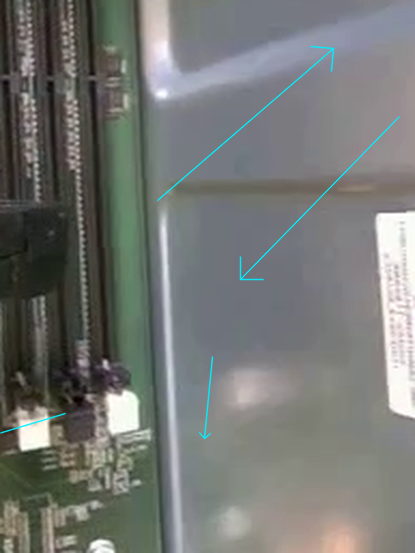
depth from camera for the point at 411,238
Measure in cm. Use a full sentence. In camera coordinates, the point at 411,238 has a depth of 11.9 cm.
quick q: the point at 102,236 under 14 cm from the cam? no
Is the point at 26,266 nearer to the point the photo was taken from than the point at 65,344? yes
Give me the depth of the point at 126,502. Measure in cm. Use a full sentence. The distance from the camera to the point at 126,502 is 22.5 cm.
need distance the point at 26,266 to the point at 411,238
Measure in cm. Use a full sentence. The segment joining the point at 26,266 and the point at 411,238 has a length of 6.4 cm.
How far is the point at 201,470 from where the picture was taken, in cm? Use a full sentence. From where the picture was taken, the point at 201,470 is about 20.6 cm away.
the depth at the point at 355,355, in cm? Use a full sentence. The range from the camera to the point at 355,355 is 13.7 cm.
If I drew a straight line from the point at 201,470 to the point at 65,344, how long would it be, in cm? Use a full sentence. The distance separating the point at 201,470 and the point at 65,344 is roughly 4.4 cm.
